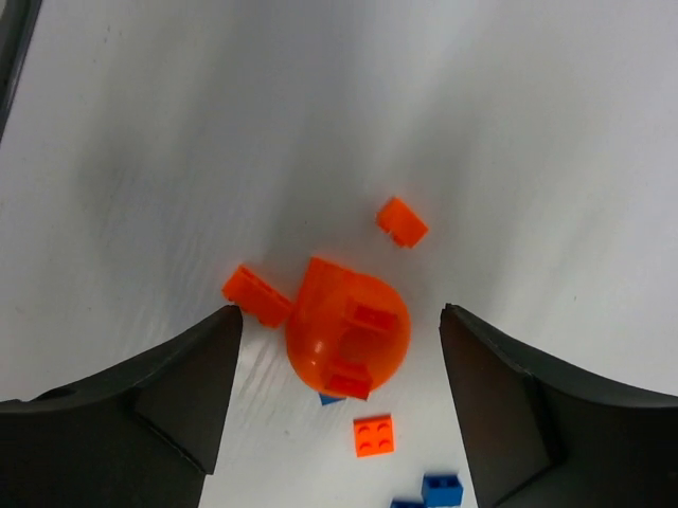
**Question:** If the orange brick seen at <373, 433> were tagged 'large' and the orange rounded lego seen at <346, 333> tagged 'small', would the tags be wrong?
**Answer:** yes

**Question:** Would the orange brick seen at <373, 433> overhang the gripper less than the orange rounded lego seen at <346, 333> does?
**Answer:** yes

